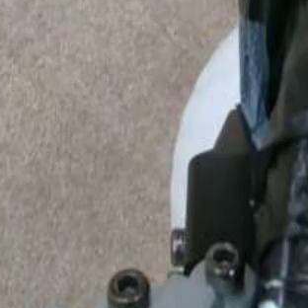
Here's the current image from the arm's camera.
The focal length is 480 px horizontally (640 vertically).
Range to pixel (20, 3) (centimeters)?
Around 48.6 centimeters

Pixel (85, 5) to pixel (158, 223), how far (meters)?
Around 0.185 meters

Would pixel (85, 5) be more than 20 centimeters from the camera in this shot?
Yes

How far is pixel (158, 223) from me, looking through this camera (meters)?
Around 0.479 meters

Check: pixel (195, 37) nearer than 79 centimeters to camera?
Yes

